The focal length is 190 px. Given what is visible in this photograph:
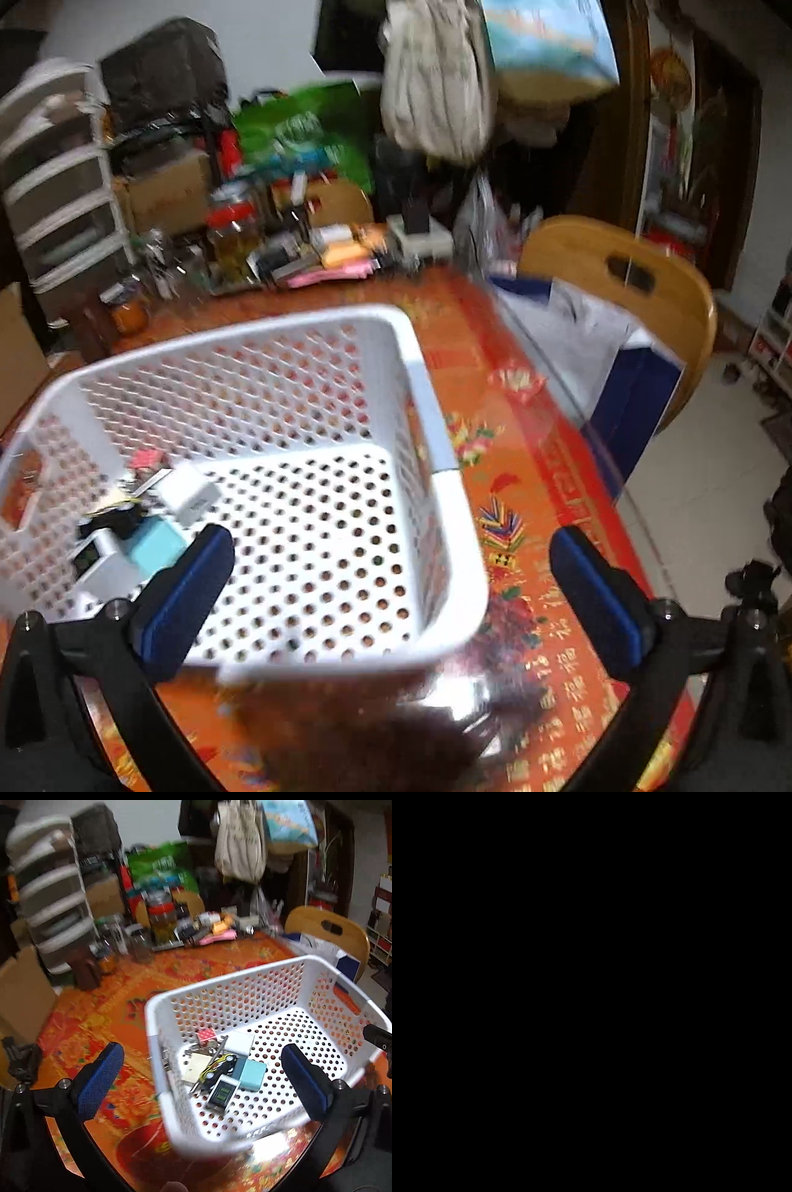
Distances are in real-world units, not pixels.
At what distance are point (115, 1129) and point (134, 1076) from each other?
4.23 inches

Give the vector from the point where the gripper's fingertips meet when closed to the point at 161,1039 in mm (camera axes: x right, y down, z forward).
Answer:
(-46, 23, 90)

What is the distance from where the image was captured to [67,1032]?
0.393 metres

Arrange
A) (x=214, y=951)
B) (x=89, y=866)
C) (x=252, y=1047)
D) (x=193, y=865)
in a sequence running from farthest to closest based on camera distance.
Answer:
(x=193, y=865), (x=89, y=866), (x=214, y=951), (x=252, y=1047)

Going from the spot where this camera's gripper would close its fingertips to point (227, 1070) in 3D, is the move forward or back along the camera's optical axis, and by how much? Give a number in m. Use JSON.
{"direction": "forward", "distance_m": 0.117}

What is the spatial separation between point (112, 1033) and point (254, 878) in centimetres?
84.0

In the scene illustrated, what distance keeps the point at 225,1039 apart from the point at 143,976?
334 millimetres

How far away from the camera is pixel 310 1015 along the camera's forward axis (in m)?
0.334

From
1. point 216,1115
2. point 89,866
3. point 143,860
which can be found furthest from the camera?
point 143,860

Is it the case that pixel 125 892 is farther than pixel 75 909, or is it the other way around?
pixel 125 892

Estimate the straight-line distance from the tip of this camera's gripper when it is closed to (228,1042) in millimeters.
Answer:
176

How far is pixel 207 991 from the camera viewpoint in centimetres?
27.6

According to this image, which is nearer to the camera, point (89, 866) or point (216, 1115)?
point (216, 1115)

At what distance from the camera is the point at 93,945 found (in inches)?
21.56

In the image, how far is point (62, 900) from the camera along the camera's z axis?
0.409 metres

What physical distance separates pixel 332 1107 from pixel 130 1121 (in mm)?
294

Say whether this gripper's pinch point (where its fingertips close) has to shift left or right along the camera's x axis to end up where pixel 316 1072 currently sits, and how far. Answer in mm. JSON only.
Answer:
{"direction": "right", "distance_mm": 57}

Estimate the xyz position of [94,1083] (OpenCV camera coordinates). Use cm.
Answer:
(-5.2, 4.5, 7.7)

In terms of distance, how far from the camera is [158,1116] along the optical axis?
24.5 cm

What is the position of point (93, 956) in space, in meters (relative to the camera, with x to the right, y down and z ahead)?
(-0.313, -0.118, 0.499)

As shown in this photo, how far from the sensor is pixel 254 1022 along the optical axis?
1.126 ft

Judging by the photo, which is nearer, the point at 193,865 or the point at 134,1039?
the point at 134,1039

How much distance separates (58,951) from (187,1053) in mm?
545

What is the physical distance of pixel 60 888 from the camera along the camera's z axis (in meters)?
0.385

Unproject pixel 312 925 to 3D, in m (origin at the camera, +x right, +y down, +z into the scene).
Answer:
(0.504, -0.304, 0.650)

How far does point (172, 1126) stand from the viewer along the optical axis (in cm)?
13.1

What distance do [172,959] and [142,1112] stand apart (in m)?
0.449
